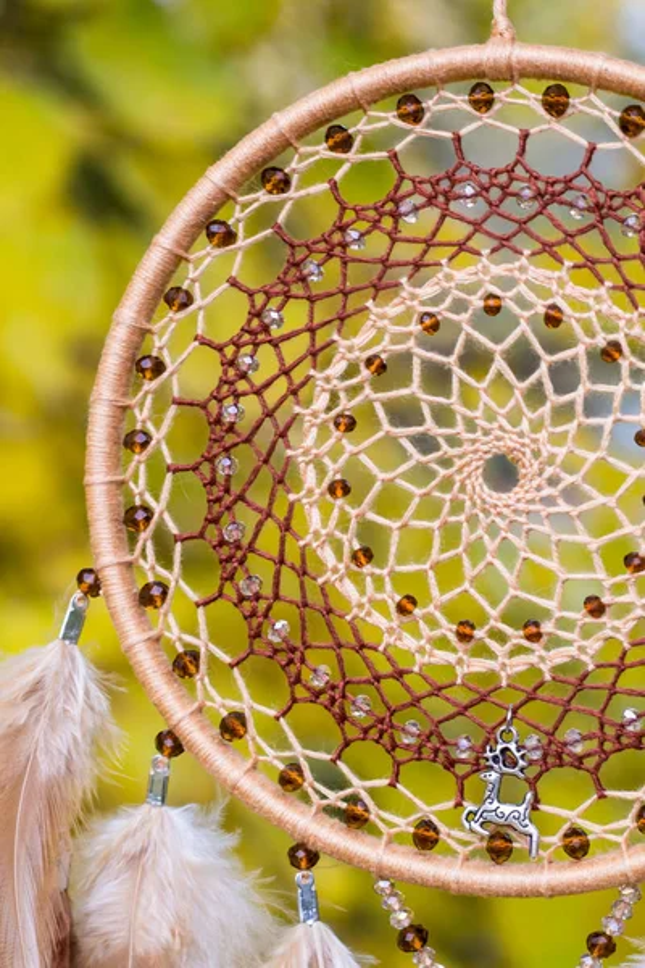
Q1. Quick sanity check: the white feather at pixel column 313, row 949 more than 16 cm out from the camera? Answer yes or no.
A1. yes

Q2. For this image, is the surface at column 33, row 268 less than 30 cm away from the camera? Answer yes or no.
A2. no

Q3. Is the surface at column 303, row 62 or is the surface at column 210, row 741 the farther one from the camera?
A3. It would be the surface at column 303, row 62.

